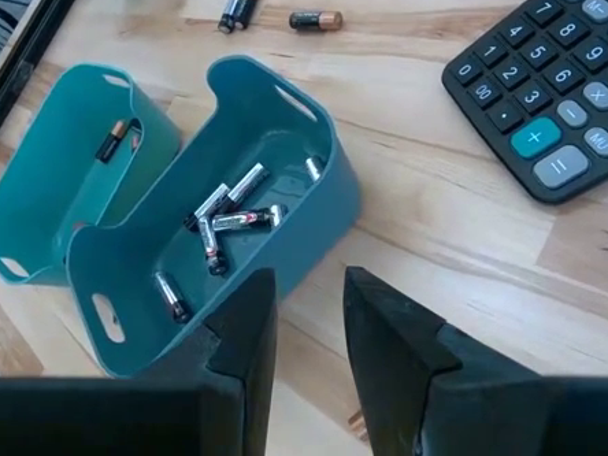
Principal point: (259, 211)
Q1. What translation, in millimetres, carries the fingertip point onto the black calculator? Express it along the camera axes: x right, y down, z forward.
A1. (153, -87, 126)

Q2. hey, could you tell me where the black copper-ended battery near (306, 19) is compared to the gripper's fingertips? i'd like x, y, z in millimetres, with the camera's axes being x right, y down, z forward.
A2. (26, -186, 272)

